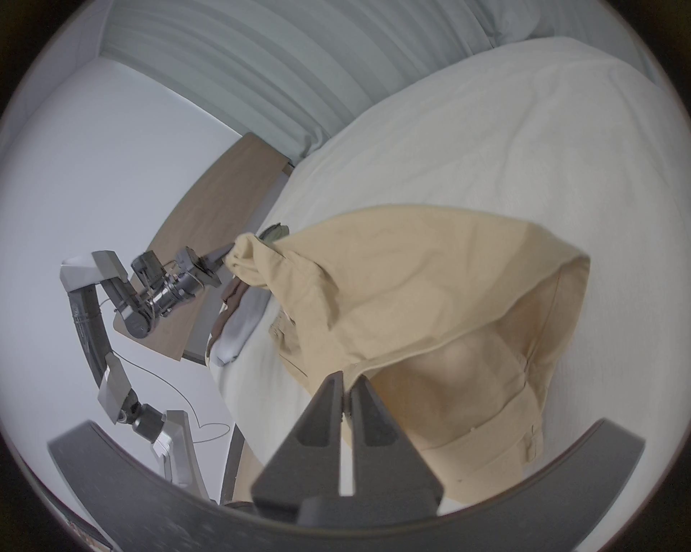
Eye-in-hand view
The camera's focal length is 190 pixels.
The distance separating the surface at (x=246, y=194) and the surface at (x=325, y=245) is roughly 1125mm.
From the viewpoint of this photo, the surface at (x=302, y=217) is 573mm away.
The Euclidean distance from the surface at (x=302, y=217) to the surface at (x=307, y=166) measures 619mm.
The surface at (x=233, y=412) lies at roughly 333mm from the camera.
